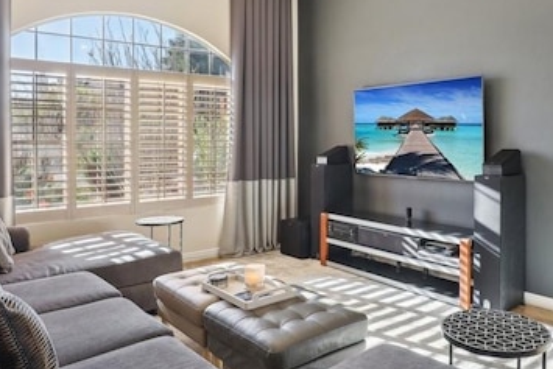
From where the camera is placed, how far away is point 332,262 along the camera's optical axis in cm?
497

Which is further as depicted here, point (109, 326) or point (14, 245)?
point (14, 245)

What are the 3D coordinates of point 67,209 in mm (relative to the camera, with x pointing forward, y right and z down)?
(4625, -1830, 196)

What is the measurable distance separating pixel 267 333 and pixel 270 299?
0.35 meters

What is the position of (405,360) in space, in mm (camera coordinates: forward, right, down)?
(1835, 500, 664)

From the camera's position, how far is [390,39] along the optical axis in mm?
4615

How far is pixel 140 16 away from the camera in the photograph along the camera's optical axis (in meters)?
4.76

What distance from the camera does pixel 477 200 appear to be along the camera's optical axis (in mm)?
3580

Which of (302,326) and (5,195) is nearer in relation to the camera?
(302,326)

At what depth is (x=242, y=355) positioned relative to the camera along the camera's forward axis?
2419 millimetres

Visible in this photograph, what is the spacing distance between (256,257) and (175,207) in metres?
1.02

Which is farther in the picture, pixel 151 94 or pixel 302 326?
pixel 151 94

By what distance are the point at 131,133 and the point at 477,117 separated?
3260mm

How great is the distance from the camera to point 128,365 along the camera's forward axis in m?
2.01

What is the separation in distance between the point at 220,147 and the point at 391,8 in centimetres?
239

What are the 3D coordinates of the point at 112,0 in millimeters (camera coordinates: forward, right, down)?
(4596, -1518, -1747)

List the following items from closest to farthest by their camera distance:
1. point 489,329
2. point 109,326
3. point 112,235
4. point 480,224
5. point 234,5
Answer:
point 489,329 < point 109,326 < point 480,224 < point 112,235 < point 234,5

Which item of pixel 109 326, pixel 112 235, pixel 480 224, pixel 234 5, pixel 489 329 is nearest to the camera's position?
pixel 489 329

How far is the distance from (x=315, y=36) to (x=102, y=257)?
11.2ft

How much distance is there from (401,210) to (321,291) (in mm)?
1226

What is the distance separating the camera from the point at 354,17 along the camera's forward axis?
501cm

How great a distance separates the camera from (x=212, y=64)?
5291 mm

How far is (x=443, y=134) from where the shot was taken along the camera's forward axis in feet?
13.2
